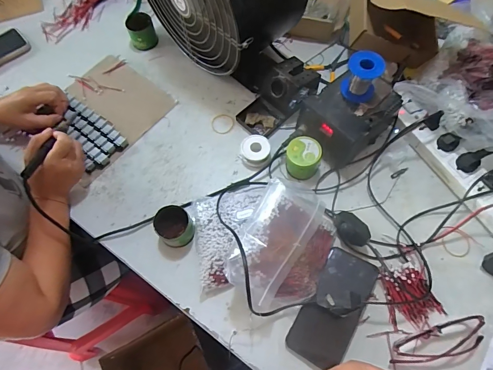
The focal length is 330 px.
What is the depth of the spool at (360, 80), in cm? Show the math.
Edges: (371, 51), (353, 103)
Actual size ~ 8.9 cm
Size in pixels = sqrt((371 - 353)**2 + (103 - 51)**2) = 55 px
Depth = focal length * actual size / size in pixels = 330 * 8.9 / 55 = 53.4 cm
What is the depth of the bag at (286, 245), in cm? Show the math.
Edges: (308, 191), (256, 312)
Actual size ~ 19.1 cm
Size in pixels = sqrt((308 - 256)**2 + (312 - 191)**2) = 132 px
Depth = focal length * actual size / size in pixels = 330 * 19.1 / 132 = 47.8 cm
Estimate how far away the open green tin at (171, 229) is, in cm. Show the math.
Edges: (173, 204), (173, 247)
Actual size ~ 6.9 cm
Size in pixels = 247 - 204 = 43 px
Depth = focal length * actual size / size in pixels = 330 * 6.9 / 43 = 53.0 cm
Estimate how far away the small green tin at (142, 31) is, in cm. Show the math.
Edges: (134, 12), (148, 50)
Actual size ~ 8.7 cm
Size in pixels = sqrt((148 - 134)**2 + (50 - 12)**2) = 40 px
Depth = focal length * actual size / size in pixels = 330 * 8.7 / 40 = 71.8 cm
